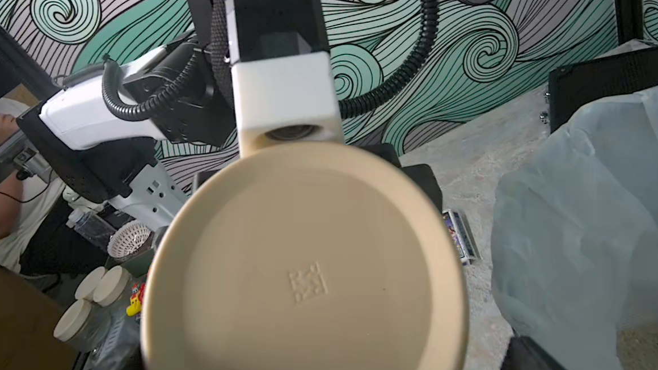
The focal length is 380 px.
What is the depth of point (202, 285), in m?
0.092
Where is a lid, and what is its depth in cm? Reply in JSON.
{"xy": [306, 316], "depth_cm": 8.7}
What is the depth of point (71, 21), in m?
0.673
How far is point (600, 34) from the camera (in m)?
0.787
